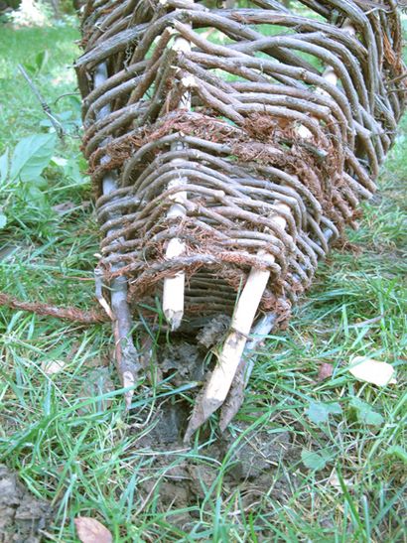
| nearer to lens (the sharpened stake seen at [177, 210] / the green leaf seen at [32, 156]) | The sharpened stake. |
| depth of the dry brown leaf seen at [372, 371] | 92.6 centimetres. |
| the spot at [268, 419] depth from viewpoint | 88.3 centimetres. |
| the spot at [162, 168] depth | 87.2 centimetres. |
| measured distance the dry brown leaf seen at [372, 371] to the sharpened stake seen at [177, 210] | 27.6 centimetres. |
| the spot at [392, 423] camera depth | 87.4 centimetres. |
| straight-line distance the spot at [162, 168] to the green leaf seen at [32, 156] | 42.4 centimetres. |
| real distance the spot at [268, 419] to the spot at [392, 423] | 12.5 centimetres. |
